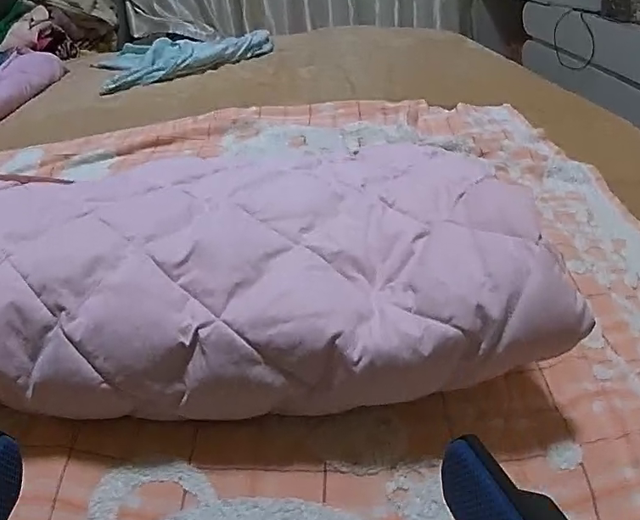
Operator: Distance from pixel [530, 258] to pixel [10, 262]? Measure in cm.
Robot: Estimated: 33.5 centimeters.
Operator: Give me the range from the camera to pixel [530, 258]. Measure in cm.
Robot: Around 29.2 centimeters.
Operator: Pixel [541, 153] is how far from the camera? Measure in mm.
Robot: Estimated at 693 millimeters.
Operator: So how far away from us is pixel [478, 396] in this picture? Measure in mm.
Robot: It's 335 millimeters away.
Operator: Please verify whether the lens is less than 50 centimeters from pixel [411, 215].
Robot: Yep
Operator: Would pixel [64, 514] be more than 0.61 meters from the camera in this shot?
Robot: Nope
